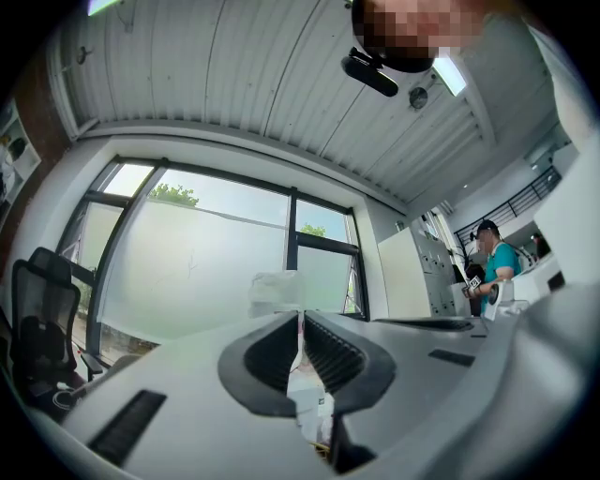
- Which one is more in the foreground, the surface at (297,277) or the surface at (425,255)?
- The surface at (297,277) is the nearer one.
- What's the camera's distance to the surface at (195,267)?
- 101.4 cm from the camera.
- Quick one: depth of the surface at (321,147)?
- The depth is 150.2 cm.
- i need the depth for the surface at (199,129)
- Looks like 107.2 cm.
